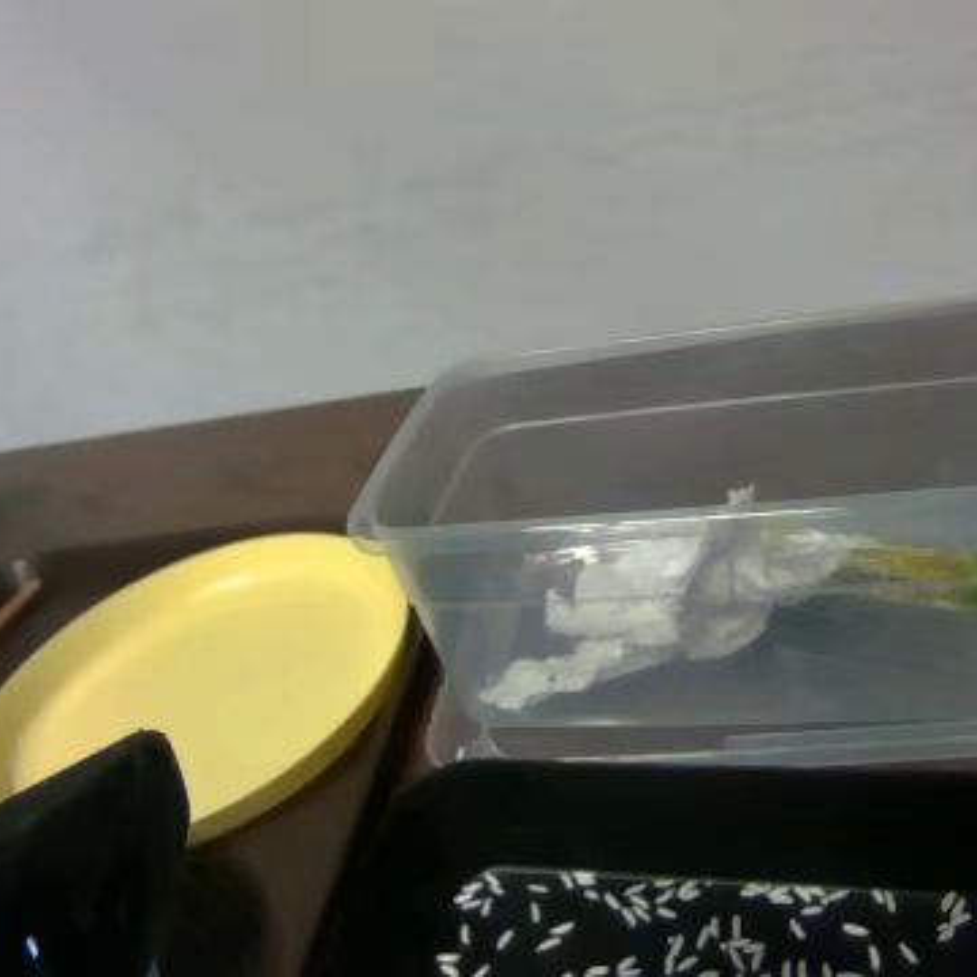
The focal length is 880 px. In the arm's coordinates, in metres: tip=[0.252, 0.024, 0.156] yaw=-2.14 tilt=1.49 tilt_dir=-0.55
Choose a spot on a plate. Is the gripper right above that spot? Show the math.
Plate: at (232, 655)
Going straight down, the gripper lands: below the picture
Error right in the picture ≈ -0.208 m
Error up in the picture ≈ 0.244 m
Picture right, in the arm's axes = (cos(yaw), sin(yaw)) = (cos(-2.14), sin(-2.14)) = (-0.539, -0.842)
Picture up, in the arm's axes = (-sin(yaw), cos(yaw)) = (0.842, -0.539)
Move = error right × picture right + error up × picture up = -0.208 × (-0.539, -0.842) + 0.244 × (0.842, -0.539) = (0.318, 0.044) m
Target = tip + move = (0.252, 0.024) + (0.318, 0.044) = (0.570, 0.068) m
Distance to move = √(0.318² + 0.044²) = 0.321 m
Lined up (within 0.02 m)? 0.321 ≥ 0.02, so no
